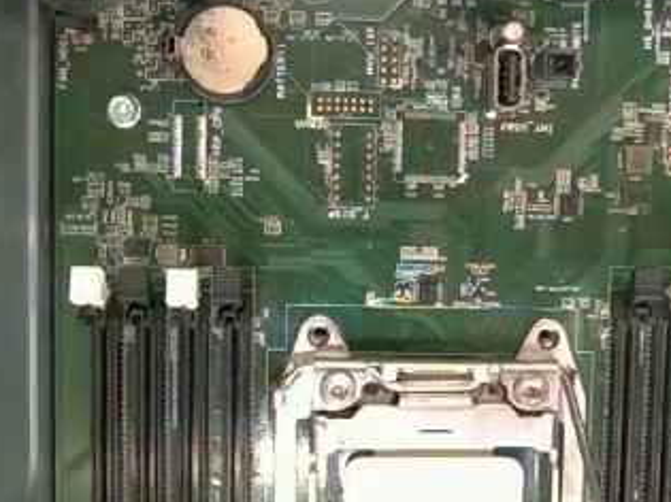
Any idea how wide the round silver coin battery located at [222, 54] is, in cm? approx. 2.0 centimetres
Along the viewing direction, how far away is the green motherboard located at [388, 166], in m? approx. 0.206 metres
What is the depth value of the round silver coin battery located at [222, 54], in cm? approx. 19.5 centimetres
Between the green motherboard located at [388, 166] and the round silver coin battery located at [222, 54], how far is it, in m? approx. 0.047 metres
